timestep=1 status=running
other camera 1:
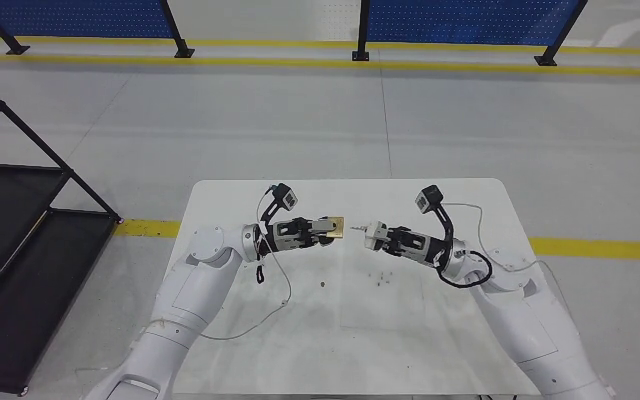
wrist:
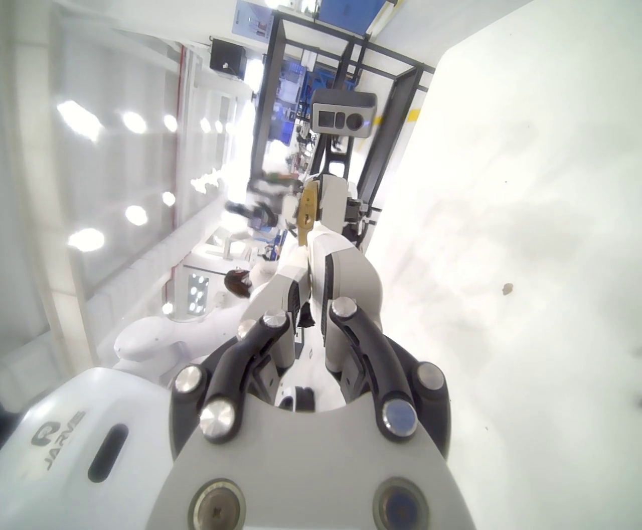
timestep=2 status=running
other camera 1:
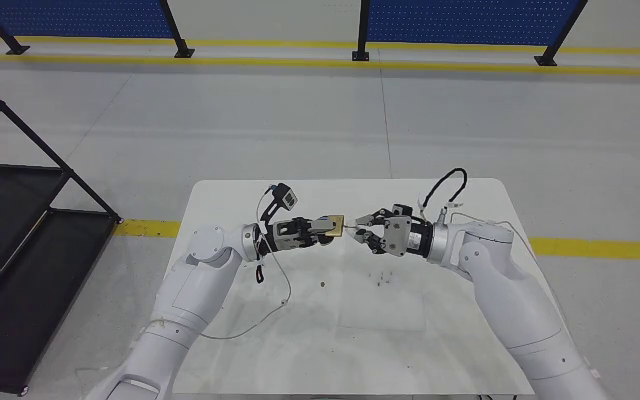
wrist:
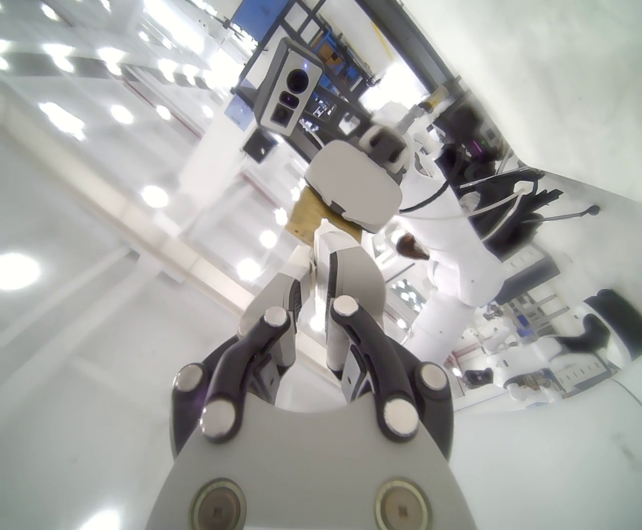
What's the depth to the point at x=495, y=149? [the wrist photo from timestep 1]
0.31 m
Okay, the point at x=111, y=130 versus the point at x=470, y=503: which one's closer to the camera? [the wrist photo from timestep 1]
the point at x=470, y=503
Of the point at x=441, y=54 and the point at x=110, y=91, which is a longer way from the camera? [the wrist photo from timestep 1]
the point at x=110, y=91
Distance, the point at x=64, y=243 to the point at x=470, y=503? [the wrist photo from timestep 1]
4.37 m
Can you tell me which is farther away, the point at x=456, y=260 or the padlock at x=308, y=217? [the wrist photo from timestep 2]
the point at x=456, y=260
